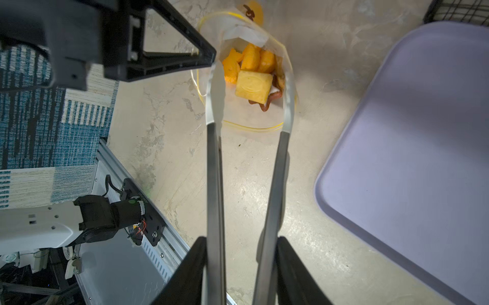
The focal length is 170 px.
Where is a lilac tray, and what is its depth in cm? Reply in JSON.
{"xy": [401, 186], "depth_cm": 19.5}
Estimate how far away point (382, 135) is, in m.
0.20
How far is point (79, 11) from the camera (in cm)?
9.3
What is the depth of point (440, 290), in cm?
17.9
